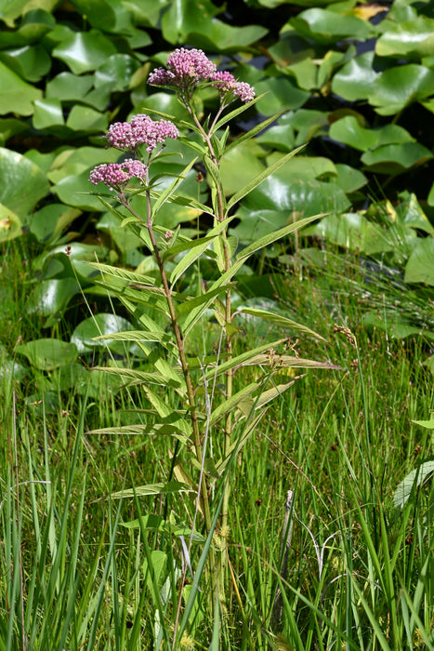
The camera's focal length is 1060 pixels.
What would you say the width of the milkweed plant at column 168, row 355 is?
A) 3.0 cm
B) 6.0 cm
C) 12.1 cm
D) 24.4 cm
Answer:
D)
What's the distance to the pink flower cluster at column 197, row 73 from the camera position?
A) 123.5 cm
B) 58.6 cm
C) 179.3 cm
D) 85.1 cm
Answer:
A)
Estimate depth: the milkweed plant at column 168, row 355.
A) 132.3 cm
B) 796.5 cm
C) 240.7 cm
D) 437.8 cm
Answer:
A)
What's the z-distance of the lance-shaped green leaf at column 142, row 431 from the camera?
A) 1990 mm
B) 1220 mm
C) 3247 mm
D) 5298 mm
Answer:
B)
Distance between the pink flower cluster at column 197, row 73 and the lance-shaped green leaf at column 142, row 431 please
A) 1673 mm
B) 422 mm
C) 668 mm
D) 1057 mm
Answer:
B)
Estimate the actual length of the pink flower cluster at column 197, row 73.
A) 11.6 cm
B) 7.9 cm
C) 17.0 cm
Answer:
A)
